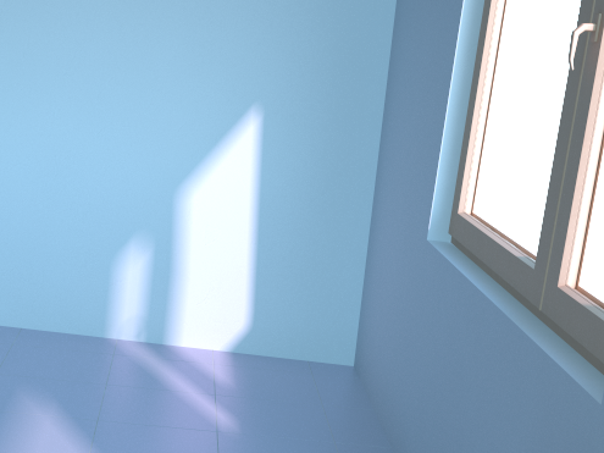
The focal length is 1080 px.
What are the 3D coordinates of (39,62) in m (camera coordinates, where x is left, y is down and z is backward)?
(1.03, -0.64, -4.20)

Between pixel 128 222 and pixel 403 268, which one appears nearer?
pixel 403 268

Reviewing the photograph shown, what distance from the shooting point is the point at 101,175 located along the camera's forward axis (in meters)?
4.25

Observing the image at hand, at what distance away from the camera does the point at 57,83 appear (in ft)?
13.8

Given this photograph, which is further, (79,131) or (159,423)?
(79,131)

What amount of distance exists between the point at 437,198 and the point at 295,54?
3.94 ft

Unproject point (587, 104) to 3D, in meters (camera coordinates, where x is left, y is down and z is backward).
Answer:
(-0.60, -0.26, -2.33)

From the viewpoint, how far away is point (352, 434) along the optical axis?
3645mm

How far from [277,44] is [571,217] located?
218 cm

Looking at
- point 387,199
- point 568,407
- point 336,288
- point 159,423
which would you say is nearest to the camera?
point 568,407

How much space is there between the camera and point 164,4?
424 cm

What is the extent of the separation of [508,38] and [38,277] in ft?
6.91

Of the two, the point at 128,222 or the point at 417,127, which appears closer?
the point at 417,127

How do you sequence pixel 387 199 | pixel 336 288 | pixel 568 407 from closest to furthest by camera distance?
pixel 568 407
pixel 387 199
pixel 336 288

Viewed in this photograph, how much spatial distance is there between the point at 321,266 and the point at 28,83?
1368 millimetres

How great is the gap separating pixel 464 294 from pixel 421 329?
45 cm

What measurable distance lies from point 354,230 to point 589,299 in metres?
2.12

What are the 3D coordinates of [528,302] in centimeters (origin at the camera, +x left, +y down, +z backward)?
(-54, 18, -262)

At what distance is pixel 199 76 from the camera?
427 centimetres

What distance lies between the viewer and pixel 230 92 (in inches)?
169

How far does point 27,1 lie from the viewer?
4183mm

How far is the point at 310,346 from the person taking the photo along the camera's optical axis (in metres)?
4.38

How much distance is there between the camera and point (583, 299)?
2.26 m
